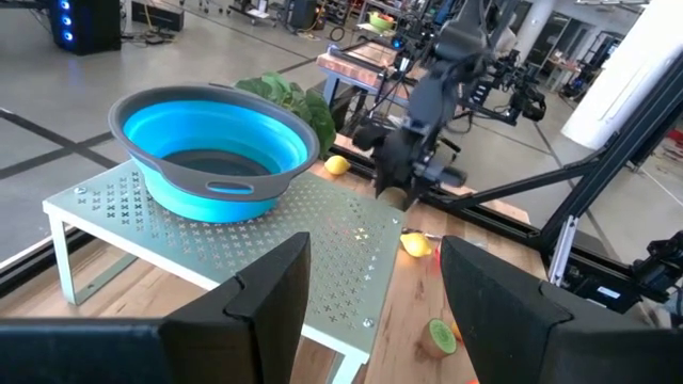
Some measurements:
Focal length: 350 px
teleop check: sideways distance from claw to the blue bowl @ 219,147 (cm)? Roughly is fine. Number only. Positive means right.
-17
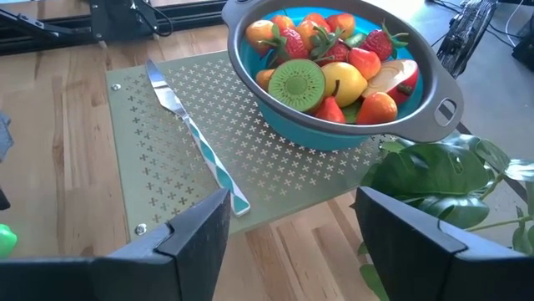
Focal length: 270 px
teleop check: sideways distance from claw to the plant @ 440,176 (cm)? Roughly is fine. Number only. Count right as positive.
12
